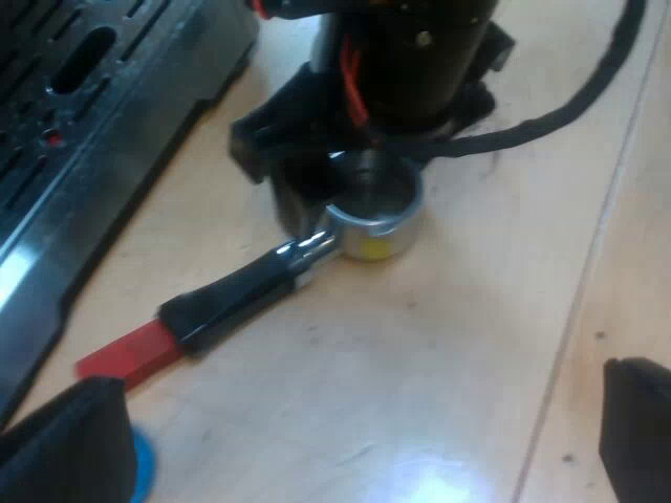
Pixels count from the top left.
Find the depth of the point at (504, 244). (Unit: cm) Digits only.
36.8

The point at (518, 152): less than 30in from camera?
yep

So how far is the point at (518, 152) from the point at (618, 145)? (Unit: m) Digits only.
0.062

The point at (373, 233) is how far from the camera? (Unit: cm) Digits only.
33.2

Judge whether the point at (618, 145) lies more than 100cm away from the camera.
nope

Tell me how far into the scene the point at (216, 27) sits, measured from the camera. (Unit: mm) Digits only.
399

